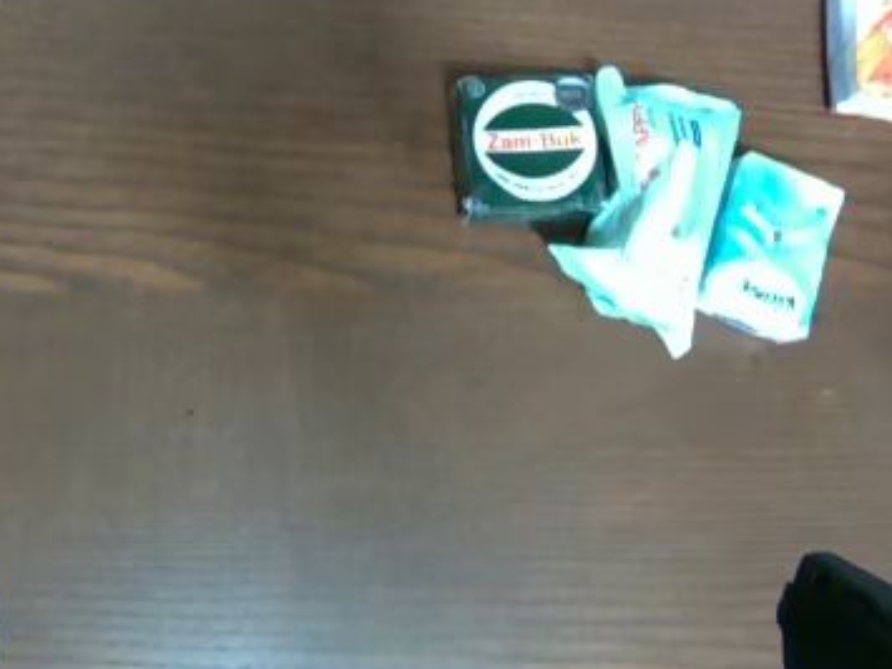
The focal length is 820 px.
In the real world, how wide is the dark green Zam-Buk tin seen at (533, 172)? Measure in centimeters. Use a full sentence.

The breadth of the dark green Zam-Buk tin seen at (533, 172) is about 6.4 centimeters.

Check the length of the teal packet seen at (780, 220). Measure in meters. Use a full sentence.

At full length, the teal packet seen at (780, 220) measures close to 0.077 meters.

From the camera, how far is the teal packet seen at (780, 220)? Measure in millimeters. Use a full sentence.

The teal packet seen at (780, 220) lies at roughly 363 millimeters from the camera.

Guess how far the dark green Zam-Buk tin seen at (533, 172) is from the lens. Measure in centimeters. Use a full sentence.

From where the picture was taken, the dark green Zam-Buk tin seen at (533, 172) is about 36.0 centimeters away.

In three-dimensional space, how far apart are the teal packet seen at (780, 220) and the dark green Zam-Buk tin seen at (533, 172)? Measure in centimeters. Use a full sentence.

The actual distance between the teal packet seen at (780, 220) and the dark green Zam-Buk tin seen at (533, 172) is close to 11.3 centimeters.

